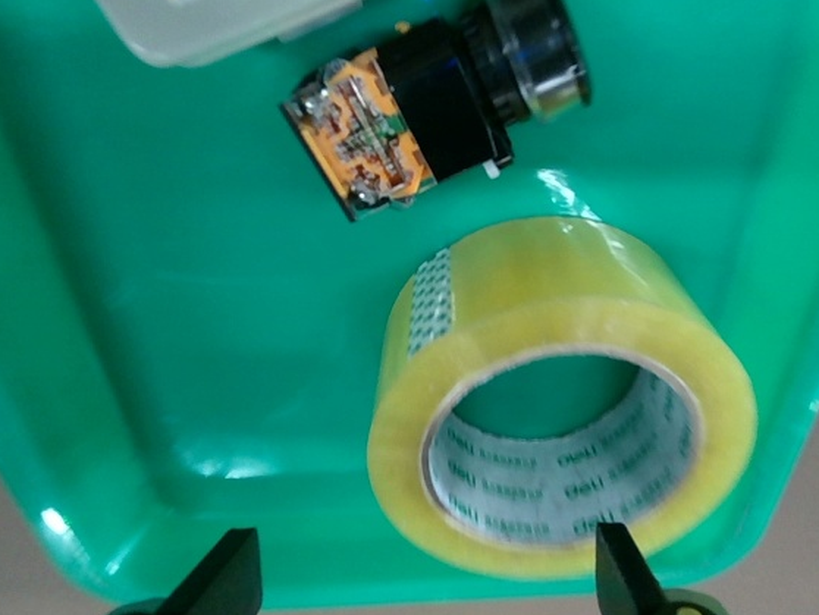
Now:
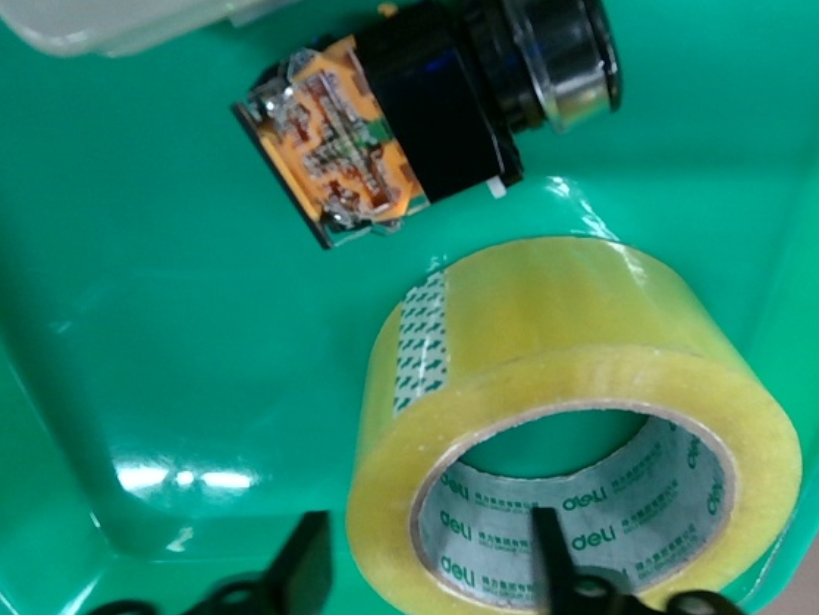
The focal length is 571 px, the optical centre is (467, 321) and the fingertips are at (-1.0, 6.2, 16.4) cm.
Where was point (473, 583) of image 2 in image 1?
[476, 519]
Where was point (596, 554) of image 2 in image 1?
[587, 501]
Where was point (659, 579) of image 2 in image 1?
[641, 519]
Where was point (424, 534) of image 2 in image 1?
[433, 472]
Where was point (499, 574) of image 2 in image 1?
[500, 514]
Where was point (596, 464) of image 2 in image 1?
[588, 426]
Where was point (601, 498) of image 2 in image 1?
[591, 454]
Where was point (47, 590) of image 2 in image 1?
[105, 534]
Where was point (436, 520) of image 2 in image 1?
[445, 466]
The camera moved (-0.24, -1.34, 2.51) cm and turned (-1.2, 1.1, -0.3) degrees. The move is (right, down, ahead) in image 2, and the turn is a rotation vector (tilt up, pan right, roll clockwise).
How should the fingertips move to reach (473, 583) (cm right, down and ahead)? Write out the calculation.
In image 1: (476, 519)
Lens distortion: small
Corrected for the turn = (476, 519) rotated by (1.2, -1.1, 0.3) degrees = (464, 506)
Shift in y = 506 - 583 = -77 px
Pixels from centre = 506 - 321 = 185 px
Depth = (focal length × move down - pixels from centre × move ahead) / shift = (571 × (-1.34) - 185 × 2.51) / (-77) = (-765.14 - 464.35) / (-77) = -1229.49 / (-77) = 16.0 cm
Right of the camera = (x - centre x) × depth / focal length = (473 - 467) × 16.0 / 571 = 0.2 cm
Down from the camera = (y - centre y) × depth / focal length = (583 - 321) × 16.0 / 571 = 7.3 cm
Offset = (right, down, depth) - fingertips = (0.2, 7.3, 16.0) - (-1.0, 6.2, 16.4) = (1.2, 1.1, -0.4) cm
Is that point where the fingertips would close? maybe
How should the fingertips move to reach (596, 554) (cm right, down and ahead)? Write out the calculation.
In image 1: (587, 501)
Lens distortion: small
Corrected for the turn = (587, 501) rotated by (1.2, -1.1, 0.3) degrees = (574, 488)
Shift in y = 488 - 554 = -66 px
Pixels from centre = 488 - 321 = 167 px
Depth = (focal length × move down - pixels from centre × move ahead) / shift = (571 × (-1.34) - 167 × 2.51) / (-66) = (-765.14 - 419.17) / (-66) = -1184.31 / (-66) = 17.9 cm
Right of the camera = (x - centre x) × depth / focal length = (596 - 467) × 17.9 / 571 = 4.0 cm
Down from the camera = (y - centre y) × depth / focal length = (554 - 321) × 17.9 / 571 = 7.3 cm
Offset = (right, down, depth) - fingertips = (4.0, 7.3, 17.9) - (-1.0, 6.2, 16.4) = (5.0, 1.1, 1.5) cm
Is that point where the fingertips would close? no
